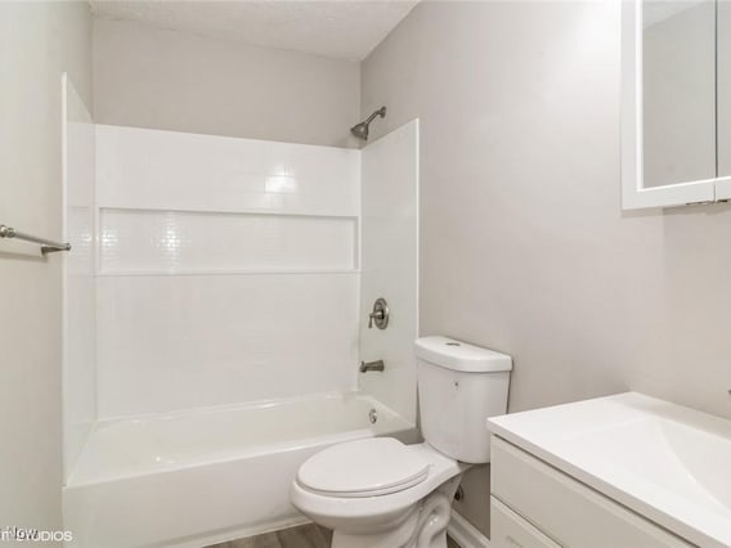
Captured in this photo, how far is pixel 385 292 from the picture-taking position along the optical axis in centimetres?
244

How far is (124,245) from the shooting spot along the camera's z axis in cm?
232

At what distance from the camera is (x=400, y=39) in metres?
2.28

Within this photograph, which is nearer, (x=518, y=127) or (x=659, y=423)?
(x=659, y=423)

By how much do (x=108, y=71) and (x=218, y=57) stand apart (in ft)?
1.90

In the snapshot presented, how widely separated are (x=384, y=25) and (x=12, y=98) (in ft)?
5.91

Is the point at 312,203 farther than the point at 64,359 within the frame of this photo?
Yes

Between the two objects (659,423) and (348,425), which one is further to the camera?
(348,425)

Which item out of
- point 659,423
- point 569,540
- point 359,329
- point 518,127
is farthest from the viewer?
point 359,329

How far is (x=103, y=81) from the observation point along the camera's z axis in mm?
2311

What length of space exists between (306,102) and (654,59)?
209 centimetres

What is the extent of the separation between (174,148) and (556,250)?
2.06 meters

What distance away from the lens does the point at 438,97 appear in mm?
1932

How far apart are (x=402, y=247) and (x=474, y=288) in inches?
24.5

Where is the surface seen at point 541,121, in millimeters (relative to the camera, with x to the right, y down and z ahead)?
(579, -502, 1388)

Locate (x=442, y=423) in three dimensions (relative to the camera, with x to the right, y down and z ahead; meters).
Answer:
(0.28, 0.55, 1.57)

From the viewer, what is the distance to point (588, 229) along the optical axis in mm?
1221

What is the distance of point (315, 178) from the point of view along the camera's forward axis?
266cm

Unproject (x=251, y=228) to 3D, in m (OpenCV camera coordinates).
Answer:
(-0.68, -0.27, 2.57)

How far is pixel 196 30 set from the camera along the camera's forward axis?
2.42 m

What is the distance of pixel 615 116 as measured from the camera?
113cm

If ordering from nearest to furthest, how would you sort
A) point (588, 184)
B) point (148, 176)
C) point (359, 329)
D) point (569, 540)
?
point (569, 540) → point (588, 184) → point (148, 176) → point (359, 329)

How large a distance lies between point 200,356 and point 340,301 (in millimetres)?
882
